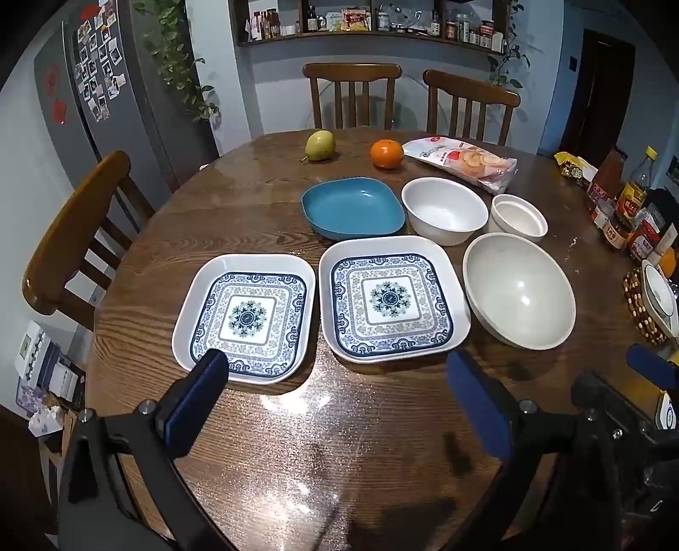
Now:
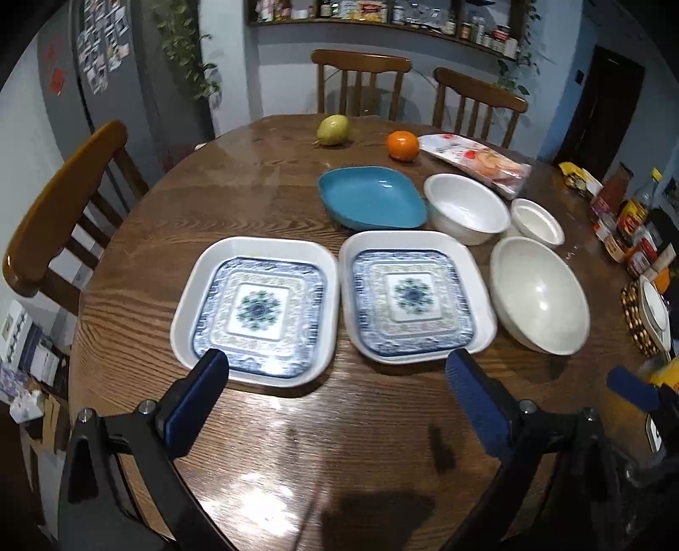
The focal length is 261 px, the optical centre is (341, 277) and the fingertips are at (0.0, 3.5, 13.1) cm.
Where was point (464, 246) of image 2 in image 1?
[440, 247]
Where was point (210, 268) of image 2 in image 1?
[206, 284]
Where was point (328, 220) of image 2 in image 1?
[312, 233]
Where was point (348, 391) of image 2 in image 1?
[327, 389]
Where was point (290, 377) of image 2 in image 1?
[273, 376]
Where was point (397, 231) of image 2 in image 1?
[373, 238]
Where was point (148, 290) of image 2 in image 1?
[154, 306]
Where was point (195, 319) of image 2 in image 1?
[194, 329]
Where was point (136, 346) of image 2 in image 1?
[145, 354]
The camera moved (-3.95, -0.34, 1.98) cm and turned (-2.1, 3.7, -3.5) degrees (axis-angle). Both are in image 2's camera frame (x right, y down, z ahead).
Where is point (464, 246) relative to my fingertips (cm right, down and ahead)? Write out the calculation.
Same point in image 1: (440, 247)
Lens distortion: too large to triangulate
Depth by eye ≈ 27.4 cm
Right of the camera ≈ 14.2 cm
Down from the camera ≈ -3.5 cm
From the fingertips = (right, down, depth) - fingertips = (14.2, -3.5, 27.4) - (0.0, 3.5, 13.1) = (14.2, -7.0, 14.3) cm
If I closed now, would that point be between the fingertips? no
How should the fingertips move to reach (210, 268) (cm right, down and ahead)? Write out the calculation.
Same point in image 1: (206, 284)
Lens distortion: too large to triangulate
Depth by eye ≈ 25.7 cm
Right of the camera ≈ -14.1 cm
Down from the camera ≈ -0.9 cm
From the fingertips = (right, down, depth) - fingertips = (-14.1, -0.9, 25.7) - (0.0, 3.5, 13.1) = (-14.1, -4.4, 12.6) cm
If I closed now, would that point be between the fingertips? no
